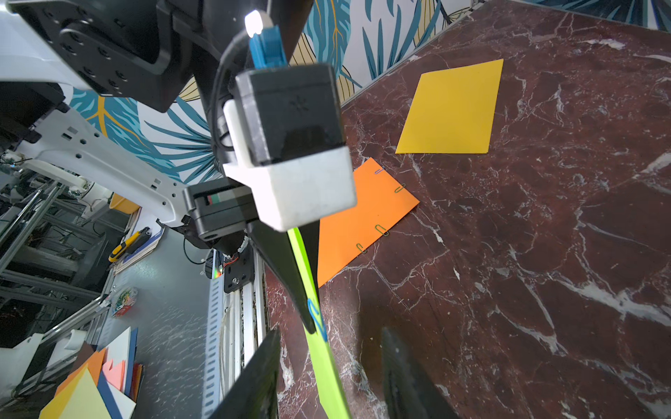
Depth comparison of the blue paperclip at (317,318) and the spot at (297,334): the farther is the spot at (297,334).
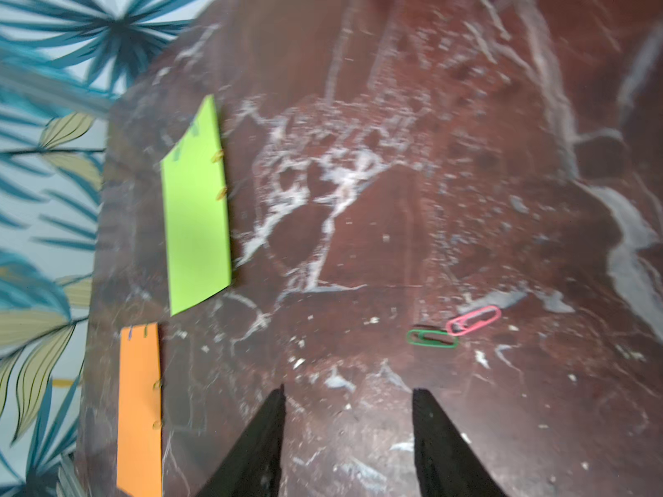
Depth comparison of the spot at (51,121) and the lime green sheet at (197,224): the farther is the spot at (51,121).
